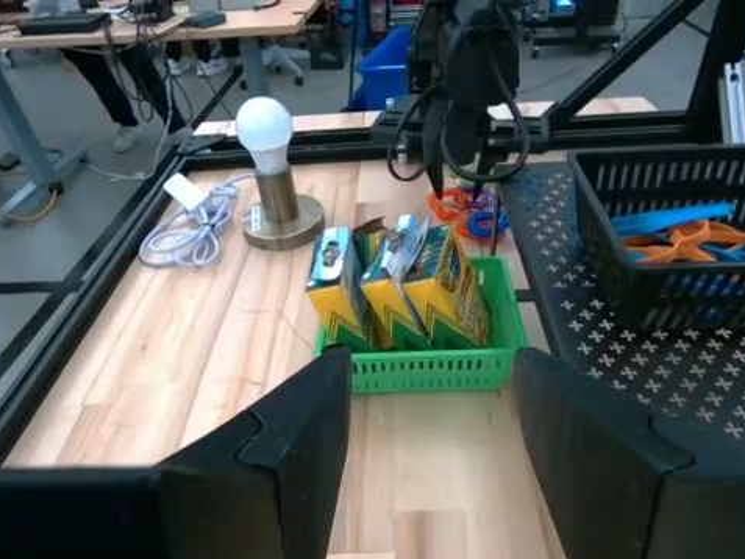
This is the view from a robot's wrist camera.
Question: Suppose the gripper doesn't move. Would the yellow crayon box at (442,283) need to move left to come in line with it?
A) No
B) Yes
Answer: B

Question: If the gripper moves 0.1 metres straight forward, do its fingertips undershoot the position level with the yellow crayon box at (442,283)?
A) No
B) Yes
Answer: B

